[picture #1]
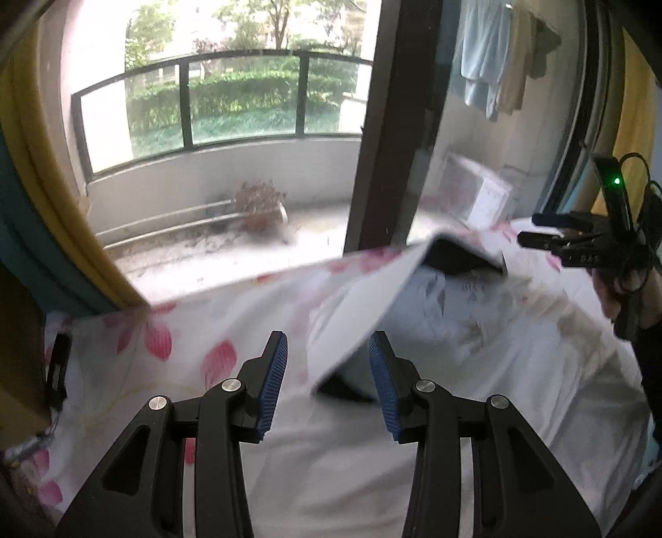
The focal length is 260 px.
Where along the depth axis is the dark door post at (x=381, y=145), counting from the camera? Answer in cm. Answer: 27 cm
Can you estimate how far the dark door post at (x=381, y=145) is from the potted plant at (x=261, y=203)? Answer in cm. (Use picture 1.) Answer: 124 cm
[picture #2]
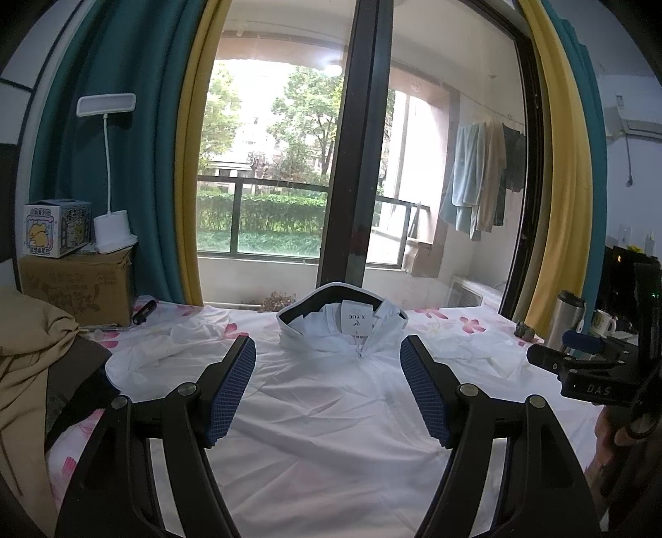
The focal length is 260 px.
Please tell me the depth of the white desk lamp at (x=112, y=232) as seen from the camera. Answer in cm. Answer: 41 cm
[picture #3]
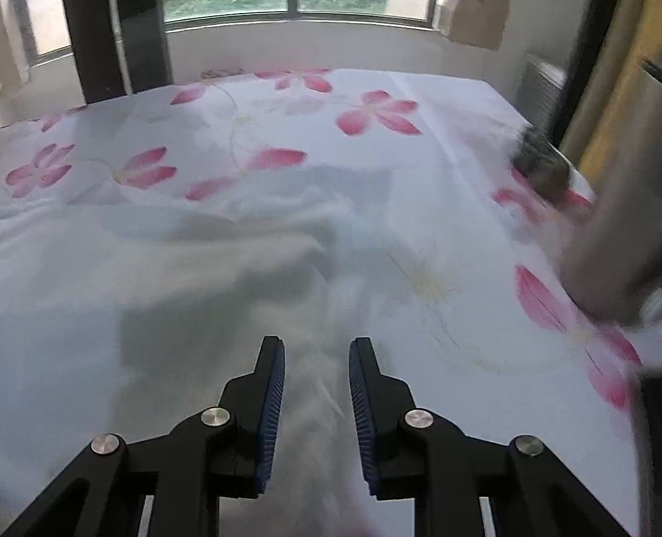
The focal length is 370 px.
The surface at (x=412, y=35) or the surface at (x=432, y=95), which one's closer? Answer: the surface at (x=432, y=95)
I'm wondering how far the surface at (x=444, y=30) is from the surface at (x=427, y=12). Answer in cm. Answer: 16 cm
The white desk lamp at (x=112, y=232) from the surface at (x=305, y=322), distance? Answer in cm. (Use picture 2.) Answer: 47 cm
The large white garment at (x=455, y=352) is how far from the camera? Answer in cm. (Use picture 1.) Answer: 22 cm
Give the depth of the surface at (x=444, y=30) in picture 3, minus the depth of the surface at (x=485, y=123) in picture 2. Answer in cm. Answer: 36 cm
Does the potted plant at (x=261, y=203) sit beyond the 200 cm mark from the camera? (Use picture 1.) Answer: no
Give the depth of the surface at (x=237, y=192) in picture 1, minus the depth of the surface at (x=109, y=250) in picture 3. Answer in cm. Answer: 121 cm
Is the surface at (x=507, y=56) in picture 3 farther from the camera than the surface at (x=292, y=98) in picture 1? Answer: yes
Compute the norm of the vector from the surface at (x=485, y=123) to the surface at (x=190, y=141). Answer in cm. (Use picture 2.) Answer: 158 cm
